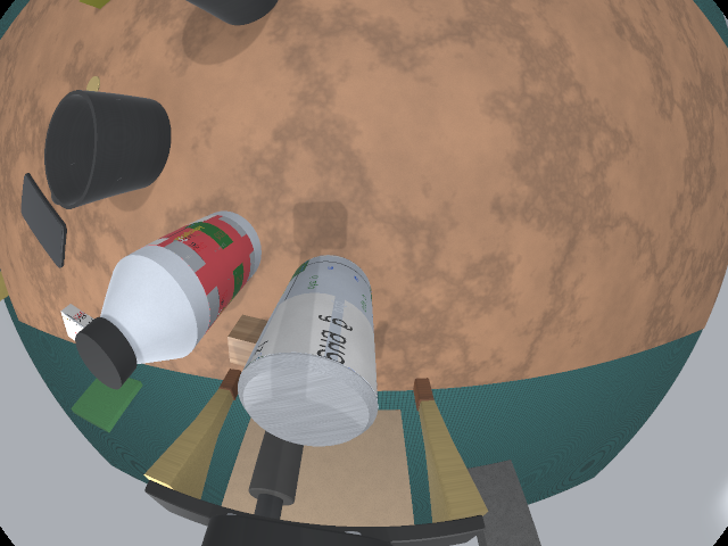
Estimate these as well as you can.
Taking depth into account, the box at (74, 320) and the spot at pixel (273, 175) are 349 millimeters apart.
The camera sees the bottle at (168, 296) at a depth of 103 millimeters.
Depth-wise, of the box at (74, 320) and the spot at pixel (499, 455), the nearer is the box at (74, 320).
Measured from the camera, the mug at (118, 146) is 114 millimeters away.
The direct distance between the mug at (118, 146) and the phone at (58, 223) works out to 222 millimeters.
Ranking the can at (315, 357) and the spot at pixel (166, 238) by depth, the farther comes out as the spot at pixel (166, 238).
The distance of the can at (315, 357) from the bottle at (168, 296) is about 73 millimeters.
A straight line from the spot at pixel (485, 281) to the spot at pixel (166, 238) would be 235 millimeters long.
